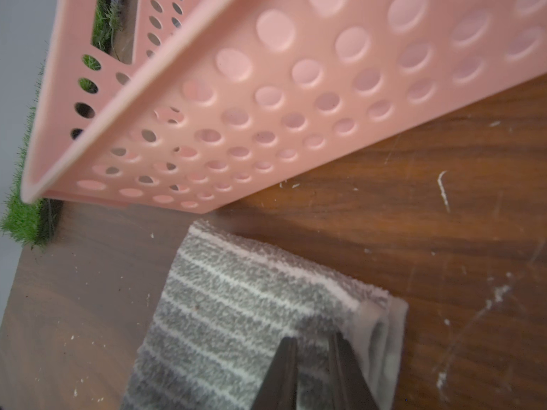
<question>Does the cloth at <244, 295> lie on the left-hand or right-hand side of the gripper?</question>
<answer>left</answer>
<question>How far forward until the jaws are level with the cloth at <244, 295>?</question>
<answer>21 millimeters</answer>
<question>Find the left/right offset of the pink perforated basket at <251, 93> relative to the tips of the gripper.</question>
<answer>17 millimeters to the left</answer>
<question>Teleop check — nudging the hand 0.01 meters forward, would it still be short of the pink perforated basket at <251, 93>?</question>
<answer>yes</answer>
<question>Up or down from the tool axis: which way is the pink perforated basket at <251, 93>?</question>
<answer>up</answer>
